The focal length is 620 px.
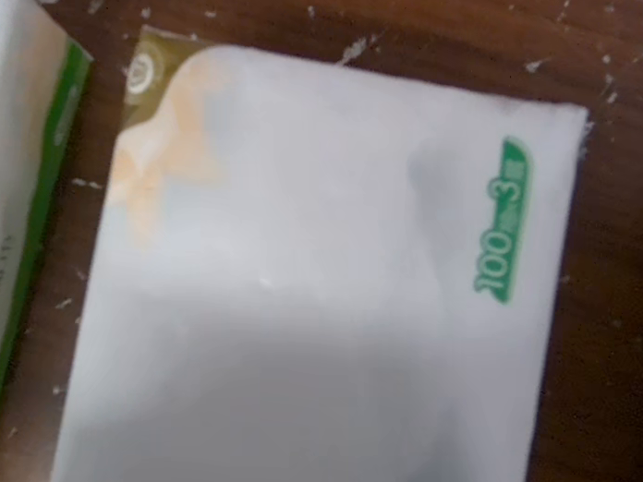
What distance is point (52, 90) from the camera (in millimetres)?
141

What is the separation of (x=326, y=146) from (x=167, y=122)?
0.095 ft

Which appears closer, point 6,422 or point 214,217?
point 214,217

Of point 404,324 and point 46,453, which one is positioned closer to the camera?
point 404,324

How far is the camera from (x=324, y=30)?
0.18 m

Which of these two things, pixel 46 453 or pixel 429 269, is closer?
pixel 429 269

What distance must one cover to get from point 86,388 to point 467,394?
0.214 ft

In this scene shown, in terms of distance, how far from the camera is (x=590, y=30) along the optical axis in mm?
188

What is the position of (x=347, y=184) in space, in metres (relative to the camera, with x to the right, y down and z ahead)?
(0.004, -0.009, 0.111)

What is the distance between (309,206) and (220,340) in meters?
0.03

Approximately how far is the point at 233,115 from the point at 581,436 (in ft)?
0.43

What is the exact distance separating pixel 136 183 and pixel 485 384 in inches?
2.69

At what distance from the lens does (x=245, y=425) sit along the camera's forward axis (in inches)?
4.20

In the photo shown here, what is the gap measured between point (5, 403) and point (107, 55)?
0.10m

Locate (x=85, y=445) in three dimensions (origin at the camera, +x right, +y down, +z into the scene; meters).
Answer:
(-0.041, 0.033, 0.104)

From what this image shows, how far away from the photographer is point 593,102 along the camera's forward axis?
0.19 meters

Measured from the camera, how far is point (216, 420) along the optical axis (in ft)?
0.35

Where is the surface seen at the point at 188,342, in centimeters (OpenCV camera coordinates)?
(-2.4, 1.6, 10.6)

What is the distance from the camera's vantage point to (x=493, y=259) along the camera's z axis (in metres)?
0.11

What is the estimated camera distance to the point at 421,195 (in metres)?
0.11

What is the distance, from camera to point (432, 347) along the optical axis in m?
0.11
